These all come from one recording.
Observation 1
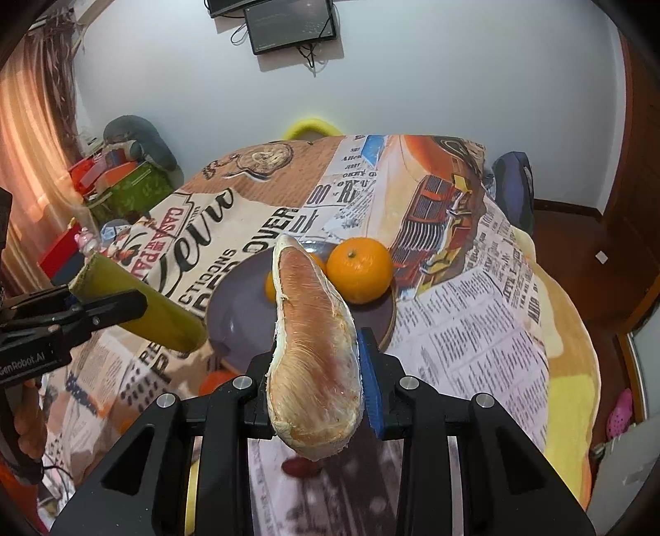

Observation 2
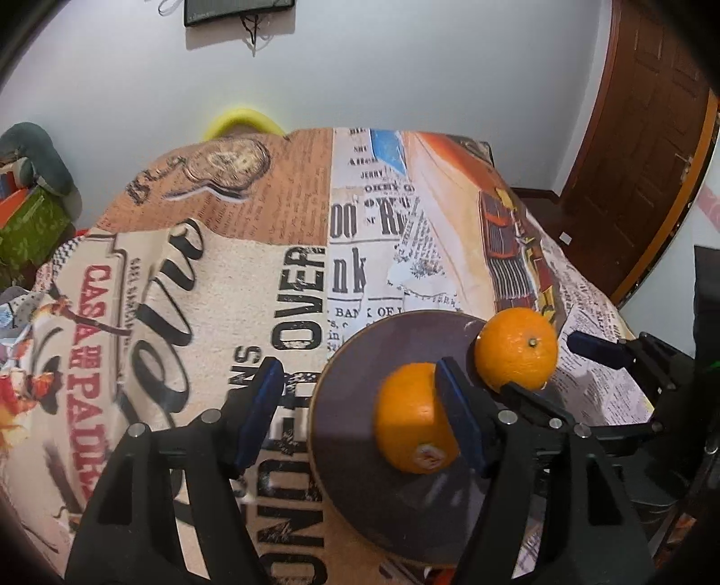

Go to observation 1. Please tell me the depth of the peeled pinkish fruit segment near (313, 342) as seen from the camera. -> About 9.2 cm
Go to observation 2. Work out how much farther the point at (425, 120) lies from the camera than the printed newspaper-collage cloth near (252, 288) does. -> About 86.1 cm
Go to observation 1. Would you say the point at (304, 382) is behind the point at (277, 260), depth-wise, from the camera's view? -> No
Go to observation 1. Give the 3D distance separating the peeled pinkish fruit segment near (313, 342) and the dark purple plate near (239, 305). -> About 19.5 cm
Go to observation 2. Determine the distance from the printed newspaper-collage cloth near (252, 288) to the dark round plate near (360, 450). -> About 16.7 cm
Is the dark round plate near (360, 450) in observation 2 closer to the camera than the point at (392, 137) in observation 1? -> Yes
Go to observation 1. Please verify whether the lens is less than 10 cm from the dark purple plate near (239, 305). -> No
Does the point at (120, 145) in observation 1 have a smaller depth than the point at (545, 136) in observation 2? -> Yes
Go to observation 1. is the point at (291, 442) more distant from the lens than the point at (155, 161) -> No
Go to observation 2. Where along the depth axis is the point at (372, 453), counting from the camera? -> About 14.4 cm
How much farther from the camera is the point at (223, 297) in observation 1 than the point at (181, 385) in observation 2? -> 9.9 cm
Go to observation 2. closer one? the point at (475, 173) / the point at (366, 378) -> The point at (366, 378)
